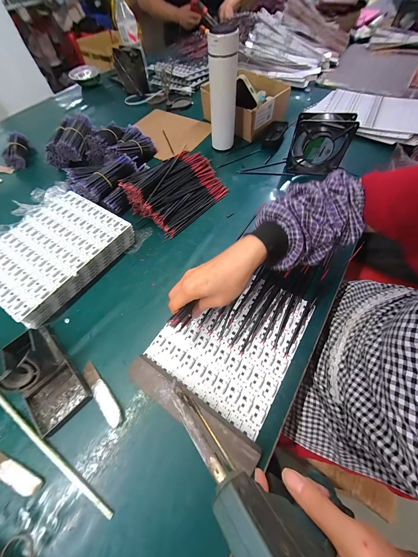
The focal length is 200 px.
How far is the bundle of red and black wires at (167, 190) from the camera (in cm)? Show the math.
Edge pixels: (134, 213), (210, 164)
True size parallel to the image plane ≈ 21.6 cm
Size in the image = √((210 - 134)² + (213 - 164)²) = 90 px
Depth = focal length · true size / size in the image = 200 · 21.6 / 90 = 48.0 cm
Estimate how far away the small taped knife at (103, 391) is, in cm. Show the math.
Edge pixels: (86, 364), (120, 425)
True size parallel to the image plane ≈ 10.3 cm
Size in the image = √((120 - 86)² + (425 - 364)²) = 70 px
Depth = focal length · true size / size in the image = 200 · 10.3 / 70 = 29.4 cm
